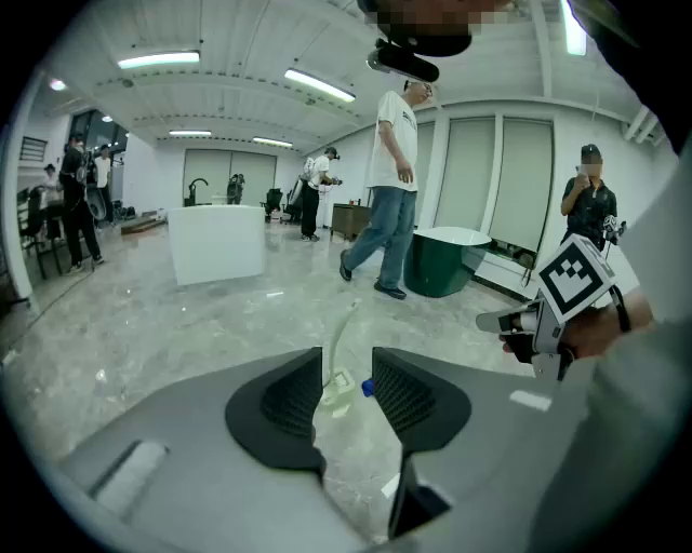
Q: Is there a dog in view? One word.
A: No
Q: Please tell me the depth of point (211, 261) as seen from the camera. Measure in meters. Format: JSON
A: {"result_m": 1.02}
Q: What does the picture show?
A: A fisheye view past a gripper's two jaws into a bright room with a shiny floor, where several people stand or walk among tubs and other furniture.
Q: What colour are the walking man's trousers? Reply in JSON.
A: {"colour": "blue"}
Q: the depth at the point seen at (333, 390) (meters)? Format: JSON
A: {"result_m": 0.44}
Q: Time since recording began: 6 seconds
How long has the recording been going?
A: 6 seconds
